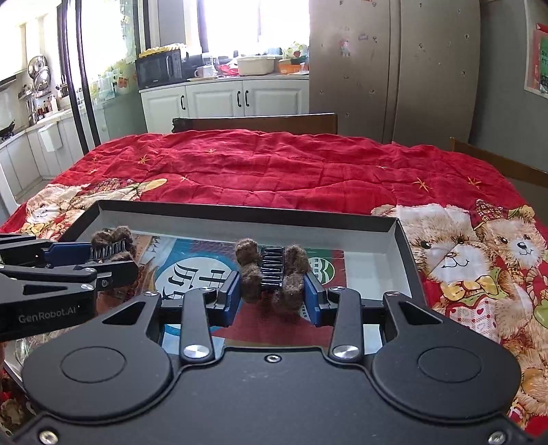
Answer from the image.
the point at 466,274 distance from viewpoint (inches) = 7.4
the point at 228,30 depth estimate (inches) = 68.1
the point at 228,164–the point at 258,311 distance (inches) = 10.4
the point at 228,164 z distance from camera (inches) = 15.1
